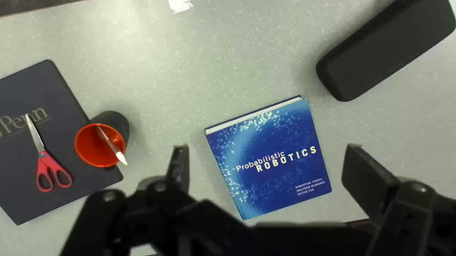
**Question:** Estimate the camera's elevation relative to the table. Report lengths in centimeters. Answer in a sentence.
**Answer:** The camera is at 55.9 centimeters.

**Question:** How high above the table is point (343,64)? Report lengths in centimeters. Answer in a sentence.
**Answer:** It's 4.8 centimeters up.

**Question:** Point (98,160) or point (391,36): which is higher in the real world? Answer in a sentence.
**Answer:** It's point (98,160).

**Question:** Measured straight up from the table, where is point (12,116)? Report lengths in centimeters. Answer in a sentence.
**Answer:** It's 1.6 centimeters up.

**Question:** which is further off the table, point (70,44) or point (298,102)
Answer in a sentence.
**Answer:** Point (298,102) is higher.

